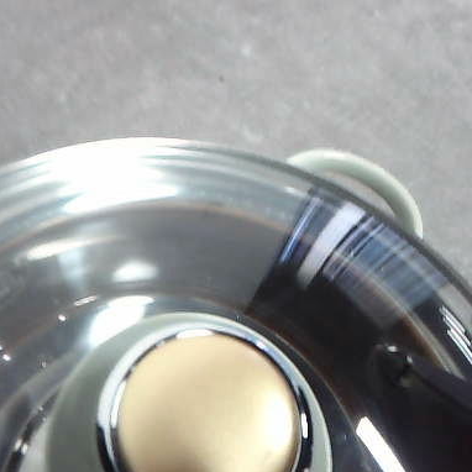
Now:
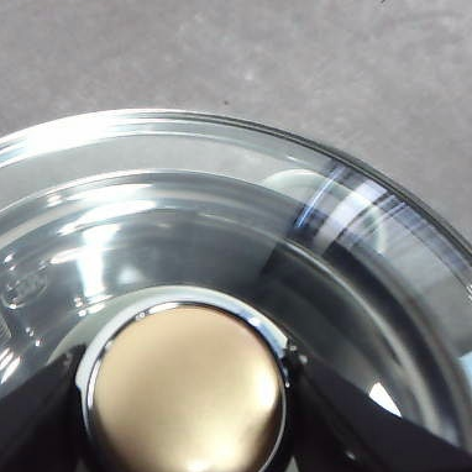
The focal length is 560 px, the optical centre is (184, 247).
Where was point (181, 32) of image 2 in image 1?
[170, 1]
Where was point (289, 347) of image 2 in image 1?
moved
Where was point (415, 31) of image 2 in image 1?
[422, 6]
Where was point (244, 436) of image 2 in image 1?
moved
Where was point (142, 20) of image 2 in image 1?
out of view
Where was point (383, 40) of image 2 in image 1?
[389, 14]
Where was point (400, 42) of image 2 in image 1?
[407, 17]
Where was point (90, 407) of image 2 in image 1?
moved
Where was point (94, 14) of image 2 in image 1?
out of view
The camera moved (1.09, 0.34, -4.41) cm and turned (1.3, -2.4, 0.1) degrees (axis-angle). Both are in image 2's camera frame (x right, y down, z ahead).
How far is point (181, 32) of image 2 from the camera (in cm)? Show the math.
Same point in image 1: (170, 1)
Lens distortion: small
With the camera's turn undone = (170, 1) rotated by (-1.3, 2.4, -0.1) degrees = (193, 16)
Disparity in y = 16 - 32 = -16 px
Pixels from centre = 16 - 247 = -231 px
Depth = (focal length * move down - pixels from centre * move ahead) / disparity = (560 * 0.34 - (-231) * (-4.41)) / (-16) = (190.4 - 1018.71) / (-16) = -828.31 / (-16) = 51.8 cm
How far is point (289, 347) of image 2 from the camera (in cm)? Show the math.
Same point in image 1: it moved, so can't triangulate
Estimated depth ~ 12.5 cm
